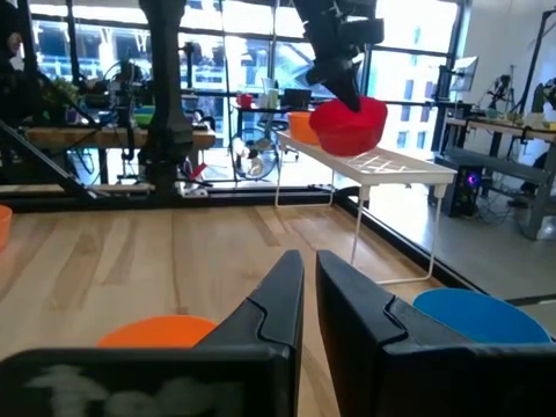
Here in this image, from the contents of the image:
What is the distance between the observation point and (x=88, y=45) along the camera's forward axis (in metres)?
3.10

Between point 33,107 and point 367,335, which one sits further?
point 33,107

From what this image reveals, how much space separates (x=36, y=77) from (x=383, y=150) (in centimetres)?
170.6

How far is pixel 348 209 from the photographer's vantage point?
2.598ft

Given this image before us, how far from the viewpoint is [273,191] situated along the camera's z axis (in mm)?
840

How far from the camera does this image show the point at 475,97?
418.9 cm

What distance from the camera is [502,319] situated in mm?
373

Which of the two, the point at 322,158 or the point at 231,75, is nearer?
the point at 322,158

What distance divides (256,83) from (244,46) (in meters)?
0.36

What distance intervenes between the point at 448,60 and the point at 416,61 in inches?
15.46

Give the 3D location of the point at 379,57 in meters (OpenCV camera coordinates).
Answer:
(1.128, -1.682, 4.168)

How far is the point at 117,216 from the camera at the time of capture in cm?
69.2

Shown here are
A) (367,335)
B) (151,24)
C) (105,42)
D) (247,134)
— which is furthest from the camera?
(247,134)

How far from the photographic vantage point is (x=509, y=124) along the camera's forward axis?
3079 mm

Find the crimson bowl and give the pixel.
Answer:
[350, 125]

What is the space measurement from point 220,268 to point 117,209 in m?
0.31

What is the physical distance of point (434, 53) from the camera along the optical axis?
14.003 ft

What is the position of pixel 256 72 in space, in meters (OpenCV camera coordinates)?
(-0.214, -1.359, 3.762)
